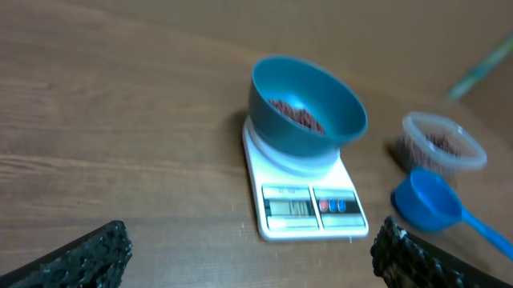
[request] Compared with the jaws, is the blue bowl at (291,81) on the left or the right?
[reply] right
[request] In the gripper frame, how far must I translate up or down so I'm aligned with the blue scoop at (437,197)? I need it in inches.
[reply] down: 7
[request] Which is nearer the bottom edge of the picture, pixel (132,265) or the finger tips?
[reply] pixel (132,265)
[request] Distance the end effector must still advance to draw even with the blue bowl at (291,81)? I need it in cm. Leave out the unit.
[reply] 35
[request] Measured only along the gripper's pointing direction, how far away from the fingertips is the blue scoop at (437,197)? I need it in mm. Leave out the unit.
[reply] 270
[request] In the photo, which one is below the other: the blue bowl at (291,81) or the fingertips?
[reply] the fingertips
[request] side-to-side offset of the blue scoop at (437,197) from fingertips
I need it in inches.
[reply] right: 12
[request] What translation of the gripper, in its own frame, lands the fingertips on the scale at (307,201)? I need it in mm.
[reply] right: 63, down: 136, forward: 193
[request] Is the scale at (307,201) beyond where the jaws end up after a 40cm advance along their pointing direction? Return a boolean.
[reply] false
